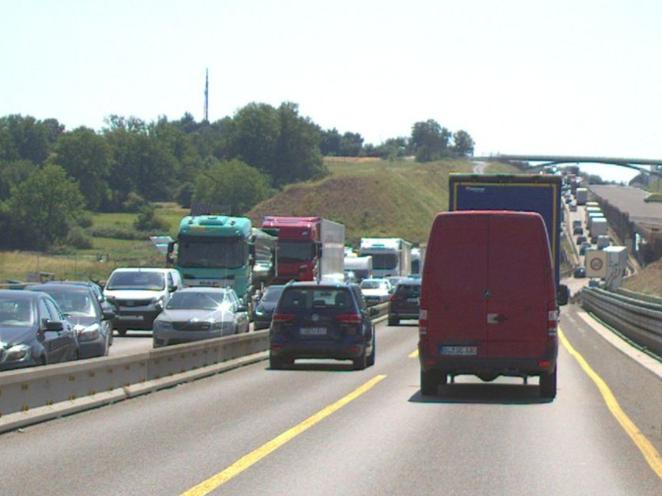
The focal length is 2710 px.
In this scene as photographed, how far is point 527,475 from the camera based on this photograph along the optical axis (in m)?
22.3

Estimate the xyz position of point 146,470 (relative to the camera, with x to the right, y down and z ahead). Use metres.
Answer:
(-1.52, 1.83, 22.38)

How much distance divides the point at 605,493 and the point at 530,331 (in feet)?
54.2

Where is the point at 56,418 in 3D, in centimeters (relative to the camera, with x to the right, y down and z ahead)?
(-292, 180, 2886)

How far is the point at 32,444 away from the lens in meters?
25.8

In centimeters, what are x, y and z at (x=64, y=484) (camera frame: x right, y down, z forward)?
(-200, 177, 2037)

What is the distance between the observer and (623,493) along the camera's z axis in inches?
813

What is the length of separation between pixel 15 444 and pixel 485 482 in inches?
233

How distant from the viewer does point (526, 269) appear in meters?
37.3

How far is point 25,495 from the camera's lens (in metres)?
19.5

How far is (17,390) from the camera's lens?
88.4ft

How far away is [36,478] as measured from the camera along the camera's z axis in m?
21.2

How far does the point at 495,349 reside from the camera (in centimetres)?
3735

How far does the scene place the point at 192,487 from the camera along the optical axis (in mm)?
20516
